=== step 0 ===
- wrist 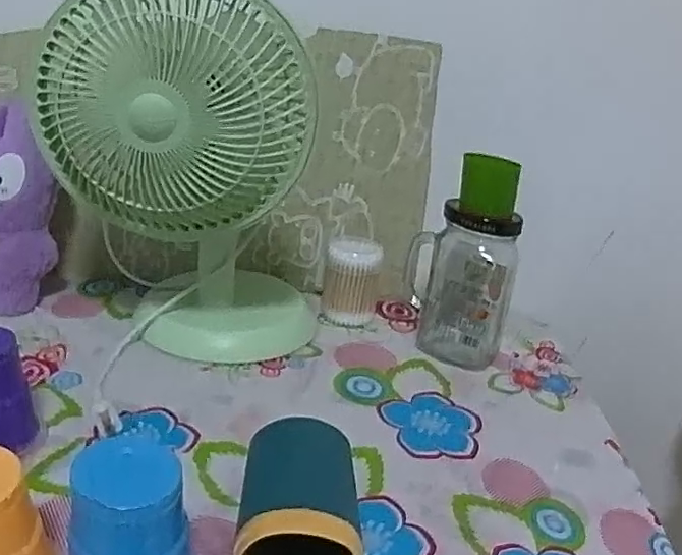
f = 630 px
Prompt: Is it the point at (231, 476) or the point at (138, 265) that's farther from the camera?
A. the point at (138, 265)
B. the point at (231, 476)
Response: A

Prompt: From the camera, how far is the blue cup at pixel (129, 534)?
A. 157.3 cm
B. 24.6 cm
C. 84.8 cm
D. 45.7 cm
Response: B

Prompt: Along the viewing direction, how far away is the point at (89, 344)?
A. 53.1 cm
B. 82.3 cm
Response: A

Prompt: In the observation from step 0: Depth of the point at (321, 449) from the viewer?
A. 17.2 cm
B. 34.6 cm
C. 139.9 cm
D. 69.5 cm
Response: B

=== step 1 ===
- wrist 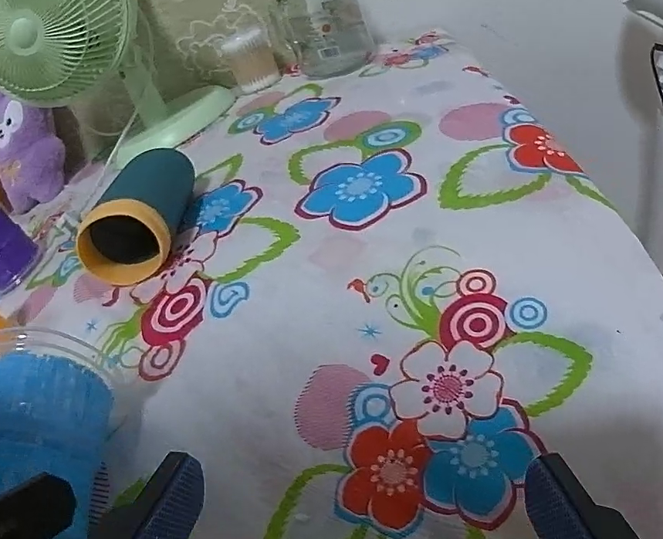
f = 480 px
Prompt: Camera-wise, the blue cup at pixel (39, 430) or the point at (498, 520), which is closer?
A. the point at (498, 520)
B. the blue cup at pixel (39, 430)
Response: A

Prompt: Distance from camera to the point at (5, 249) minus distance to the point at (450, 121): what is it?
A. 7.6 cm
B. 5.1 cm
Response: A

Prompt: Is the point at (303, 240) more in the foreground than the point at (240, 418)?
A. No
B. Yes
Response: A

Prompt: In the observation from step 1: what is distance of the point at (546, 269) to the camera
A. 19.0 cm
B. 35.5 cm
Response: A

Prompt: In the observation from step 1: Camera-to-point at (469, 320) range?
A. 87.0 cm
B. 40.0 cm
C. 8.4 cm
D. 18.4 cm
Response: D

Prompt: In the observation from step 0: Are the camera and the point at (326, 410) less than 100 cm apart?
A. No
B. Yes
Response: B

